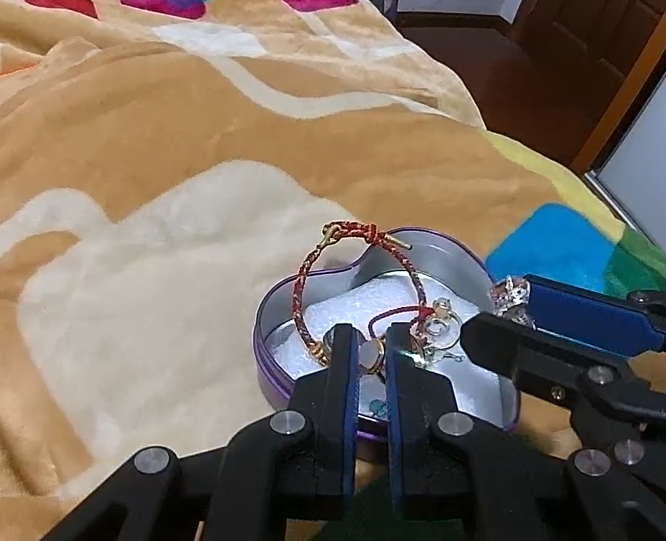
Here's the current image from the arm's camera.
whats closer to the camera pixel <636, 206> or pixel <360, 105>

pixel <360, 105>

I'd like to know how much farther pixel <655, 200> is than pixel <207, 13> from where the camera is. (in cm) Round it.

45 centimetres

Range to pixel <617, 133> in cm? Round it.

99 centimetres

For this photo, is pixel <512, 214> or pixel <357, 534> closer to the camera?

pixel <357, 534>

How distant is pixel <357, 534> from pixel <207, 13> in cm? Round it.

61 centimetres

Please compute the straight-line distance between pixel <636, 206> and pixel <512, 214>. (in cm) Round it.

110 centimetres

